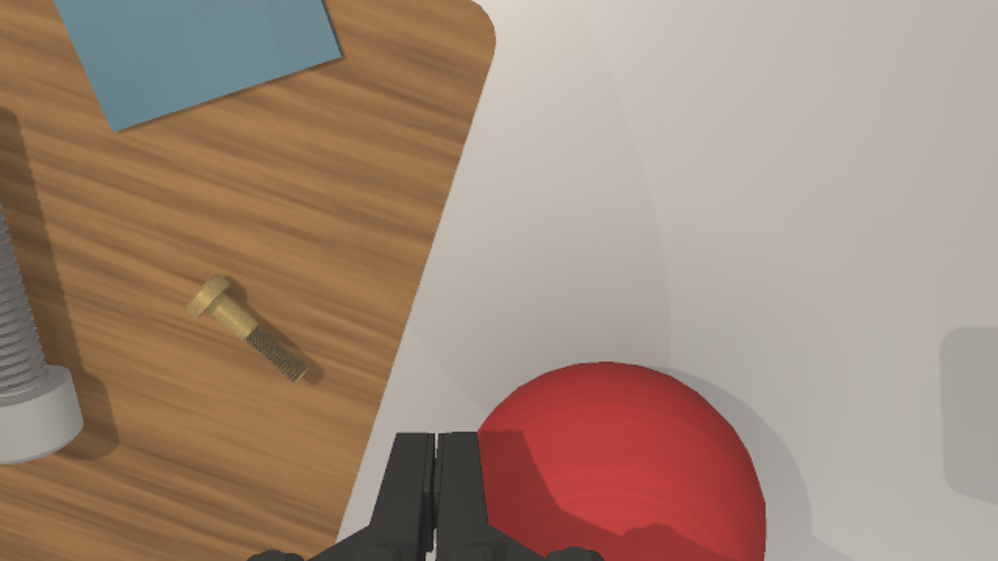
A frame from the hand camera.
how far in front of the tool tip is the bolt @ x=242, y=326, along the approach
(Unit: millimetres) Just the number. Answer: 57
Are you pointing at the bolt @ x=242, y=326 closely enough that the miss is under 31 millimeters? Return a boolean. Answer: false
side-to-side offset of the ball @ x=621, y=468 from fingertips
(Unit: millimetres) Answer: right: 33
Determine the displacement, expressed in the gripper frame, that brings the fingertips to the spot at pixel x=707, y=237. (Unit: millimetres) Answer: right: 60; up: 18; forward: 58
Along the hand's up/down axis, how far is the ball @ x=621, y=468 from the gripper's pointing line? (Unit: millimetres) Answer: down: 3
